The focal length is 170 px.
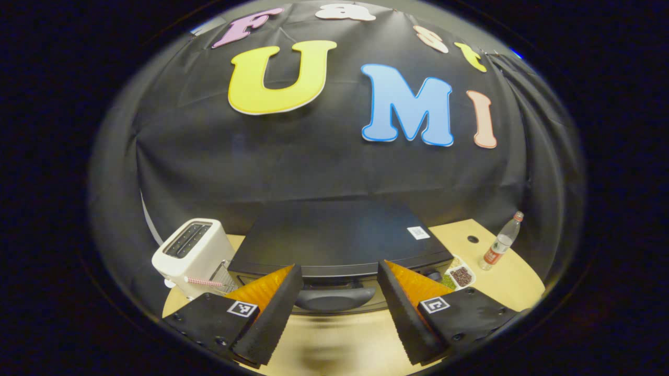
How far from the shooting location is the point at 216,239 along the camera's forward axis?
0.957 ft

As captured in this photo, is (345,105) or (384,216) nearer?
(384,216)

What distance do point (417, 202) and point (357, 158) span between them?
0.925ft

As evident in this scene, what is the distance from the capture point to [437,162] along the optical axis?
0.486 m

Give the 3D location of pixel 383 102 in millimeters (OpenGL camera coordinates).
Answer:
(142, 295, -408)

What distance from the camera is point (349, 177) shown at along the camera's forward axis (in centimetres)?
48.9

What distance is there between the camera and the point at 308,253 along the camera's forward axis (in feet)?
0.722

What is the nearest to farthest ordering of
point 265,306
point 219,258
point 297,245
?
point 265,306 → point 297,245 → point 219,258

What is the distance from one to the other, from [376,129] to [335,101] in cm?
14.9

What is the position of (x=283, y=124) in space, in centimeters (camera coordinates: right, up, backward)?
(-14.1, 20.8, -40.5)

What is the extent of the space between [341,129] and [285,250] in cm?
37.0

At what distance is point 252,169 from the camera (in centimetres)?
44.4

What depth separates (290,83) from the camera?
1.204ft

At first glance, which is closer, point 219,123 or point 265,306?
point 265,306

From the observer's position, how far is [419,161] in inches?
19.01

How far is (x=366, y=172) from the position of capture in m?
0.486

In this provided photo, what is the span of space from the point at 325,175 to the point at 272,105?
0.910 feet
